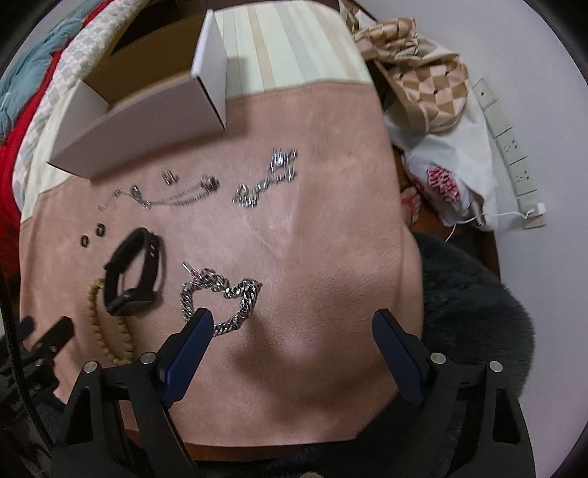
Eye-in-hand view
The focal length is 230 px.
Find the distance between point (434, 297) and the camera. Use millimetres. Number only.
187
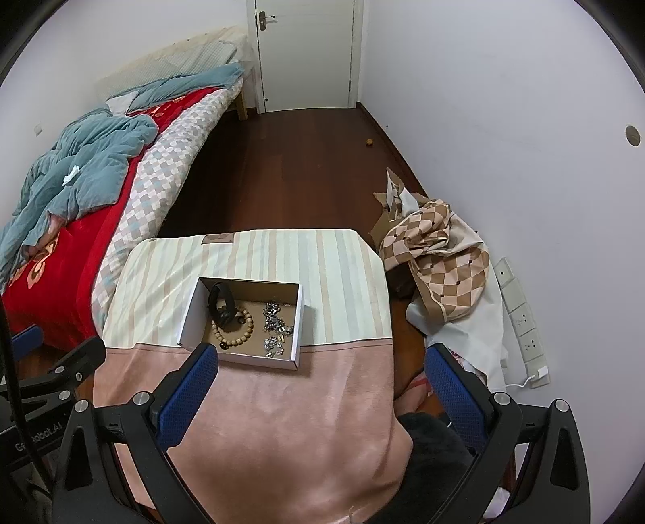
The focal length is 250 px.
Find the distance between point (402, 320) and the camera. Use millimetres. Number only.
905
